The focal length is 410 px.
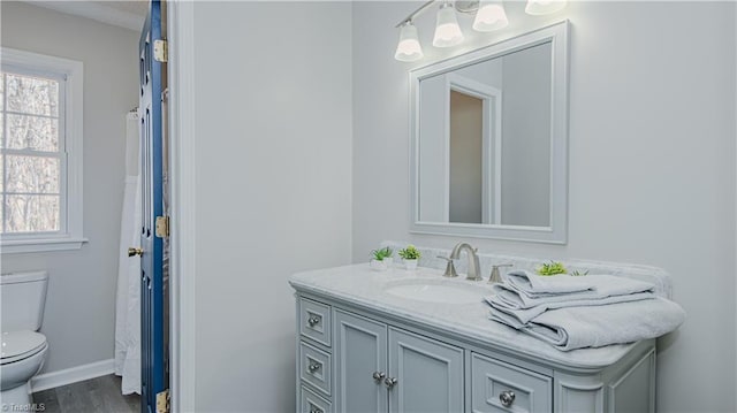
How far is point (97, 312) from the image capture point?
9.35 ft

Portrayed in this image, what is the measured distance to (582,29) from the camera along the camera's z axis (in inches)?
51.3

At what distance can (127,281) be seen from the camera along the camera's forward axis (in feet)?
8.97

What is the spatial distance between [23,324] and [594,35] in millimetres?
3238

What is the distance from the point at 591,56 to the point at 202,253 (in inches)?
64.3

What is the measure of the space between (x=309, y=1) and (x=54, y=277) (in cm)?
241

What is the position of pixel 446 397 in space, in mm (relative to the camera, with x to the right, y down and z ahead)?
(202, 496, 1053)

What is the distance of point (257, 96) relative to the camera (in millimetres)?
1901

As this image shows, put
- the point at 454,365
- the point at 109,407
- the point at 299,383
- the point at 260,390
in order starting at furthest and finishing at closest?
the point at 109,407
the point at 260,390
the point at 299,383
the point at 454,365

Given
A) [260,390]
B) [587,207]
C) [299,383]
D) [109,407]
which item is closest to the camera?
[587,207]

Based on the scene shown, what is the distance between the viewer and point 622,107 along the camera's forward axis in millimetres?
1211

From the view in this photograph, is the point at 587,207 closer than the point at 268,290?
Yes

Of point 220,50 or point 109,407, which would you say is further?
point 109,407

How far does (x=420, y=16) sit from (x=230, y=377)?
72.2 inches

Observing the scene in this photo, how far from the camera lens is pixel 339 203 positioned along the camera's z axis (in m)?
2.21

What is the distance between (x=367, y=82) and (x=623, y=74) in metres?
1.23

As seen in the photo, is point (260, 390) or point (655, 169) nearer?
point (655, 169)

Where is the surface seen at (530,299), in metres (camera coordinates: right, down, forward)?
(0.37, 0.21, 0.93)

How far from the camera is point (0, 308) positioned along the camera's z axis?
2.38m

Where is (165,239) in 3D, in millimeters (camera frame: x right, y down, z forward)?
(-919, 151, 1834)

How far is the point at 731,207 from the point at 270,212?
5.44 ft

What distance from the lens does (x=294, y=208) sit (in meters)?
2.02

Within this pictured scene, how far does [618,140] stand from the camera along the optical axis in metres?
1.22
